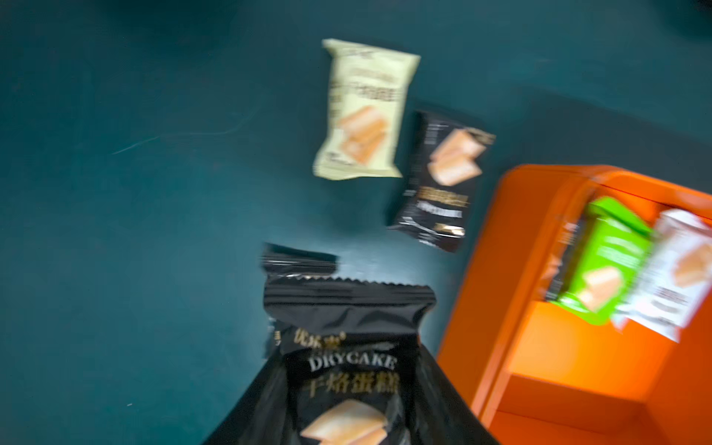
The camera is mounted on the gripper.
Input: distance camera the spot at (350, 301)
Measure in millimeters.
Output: It's 71 millimetres away.
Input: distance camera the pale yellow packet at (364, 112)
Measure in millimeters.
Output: It's 147 millimetres away.
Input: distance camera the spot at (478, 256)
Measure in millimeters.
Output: It's 180 millimetres away.
